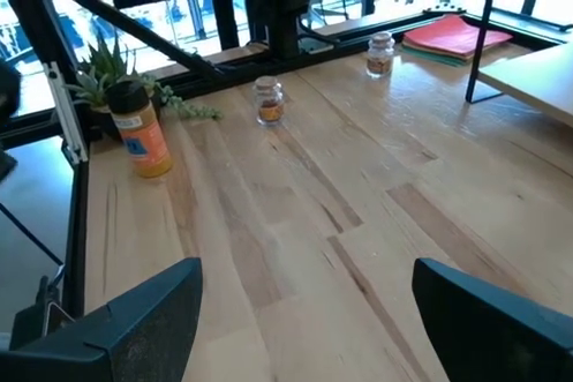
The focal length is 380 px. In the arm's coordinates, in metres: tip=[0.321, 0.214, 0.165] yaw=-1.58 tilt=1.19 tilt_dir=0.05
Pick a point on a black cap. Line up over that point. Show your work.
Black cap: at (127, 97)
Going straight down, the gripper lands: below the picture
Gap right in the picture ≈ -0.187 m
Gap up in the picture ≈ 0.318 m
Picture right, in the arm's axes = (cos(yaw), sin(yaw)) = (cos(-1.58), sin(-1.58)) = (-0.009, -1.000)
Picture up, in the arm's axes = (-sin(yaw), cos(yaw)) = (1.000, -0.009)
Move = gap right × picture right + gap up × picture up = -0.187 × (-0.009, -1.000) + 0.318 × (1.000, -0.009) = (0.320, 0.184) m
Target = tip + move = (0.321, 0.214) + (0.320, 0.184) = (0.641, 0.398) m
Distance to move = √(0.320² + 0.184²) = 0.369 m
Lined up already (within 0.02 m)? 0.369 ≥ 0.02, so no
